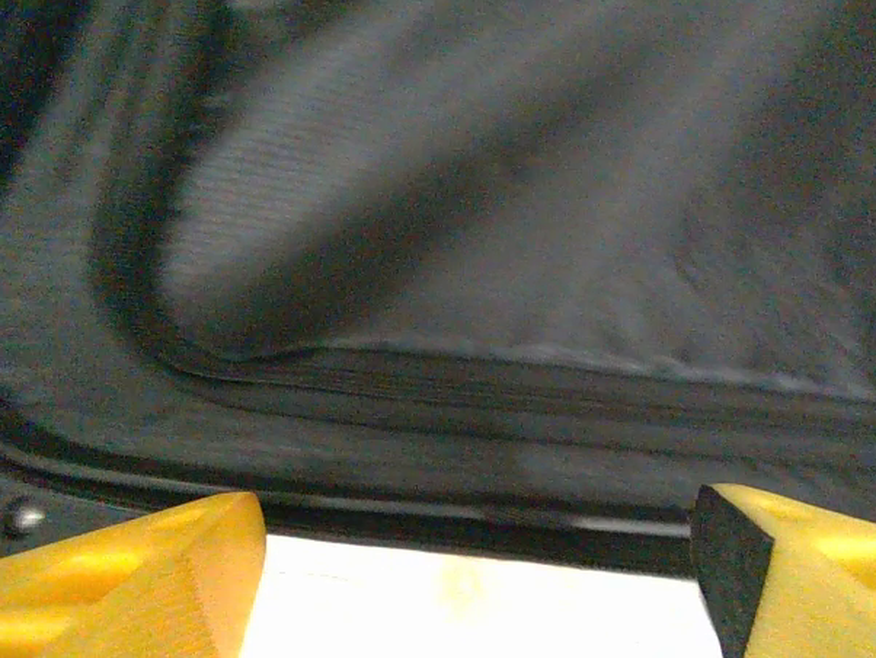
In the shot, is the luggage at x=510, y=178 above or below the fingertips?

Above

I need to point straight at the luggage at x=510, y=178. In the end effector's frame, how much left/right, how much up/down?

0.01 m right, 0.03 m up

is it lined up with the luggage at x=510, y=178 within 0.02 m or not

Nope

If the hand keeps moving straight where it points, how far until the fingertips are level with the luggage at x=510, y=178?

0.12 m

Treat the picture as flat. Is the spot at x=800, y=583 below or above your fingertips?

Below

